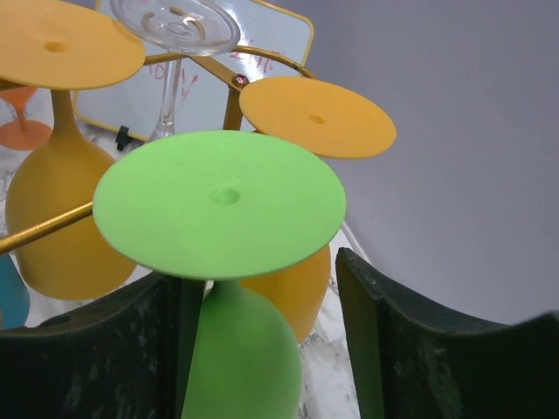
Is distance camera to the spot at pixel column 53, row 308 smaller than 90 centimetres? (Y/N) Y
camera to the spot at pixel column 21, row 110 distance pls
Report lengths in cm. 50.4
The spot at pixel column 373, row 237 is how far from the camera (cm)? 58.4
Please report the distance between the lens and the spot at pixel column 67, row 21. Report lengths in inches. 6.4
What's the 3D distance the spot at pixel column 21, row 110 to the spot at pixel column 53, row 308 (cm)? 31.5
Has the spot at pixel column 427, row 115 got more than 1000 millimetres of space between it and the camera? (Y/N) N
